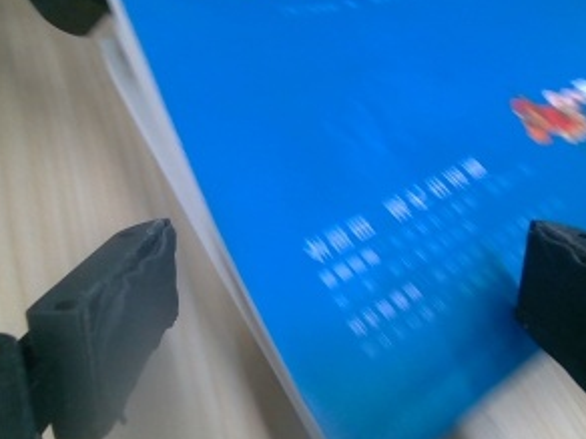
Operator: Estimate the camera's range to the spot at (x=291, y=13).
Robot: 11.9 centimetres
Operator: depth of the spot at (x=414, y=221)
Robot: 9.4 centimetres
Operator: Depth estimate for the spot at (x=139, y=273), please.
Robot: 7.8 centimetres
Operator: Looking at this photo, would you say the spot at (x=378, y=69) is nearer to the camera than the spot at (x=265, y=309)? (Y/N)
Robot: N
